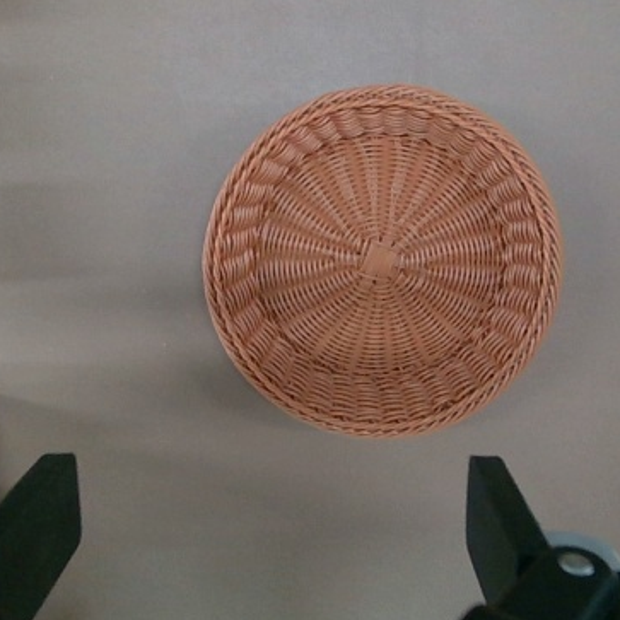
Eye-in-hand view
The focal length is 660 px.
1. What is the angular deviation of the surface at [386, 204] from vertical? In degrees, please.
89
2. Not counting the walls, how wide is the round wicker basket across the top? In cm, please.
27.4
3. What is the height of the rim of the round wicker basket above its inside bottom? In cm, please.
4.7
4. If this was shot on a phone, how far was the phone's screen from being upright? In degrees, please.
77
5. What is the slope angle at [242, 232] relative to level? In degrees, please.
53
